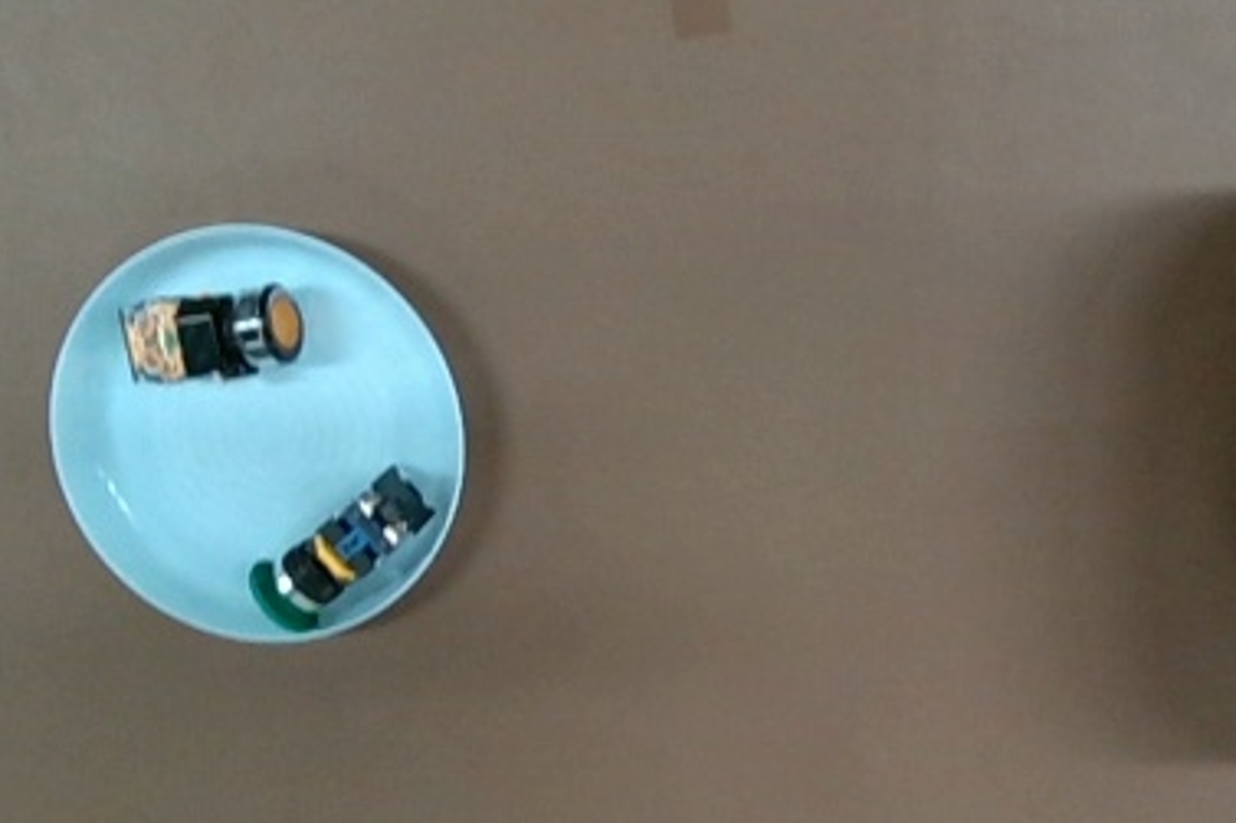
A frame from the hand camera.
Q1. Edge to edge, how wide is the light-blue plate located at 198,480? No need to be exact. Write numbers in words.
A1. Seven inches

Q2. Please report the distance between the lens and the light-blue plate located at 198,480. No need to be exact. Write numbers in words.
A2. Twenty-three inches

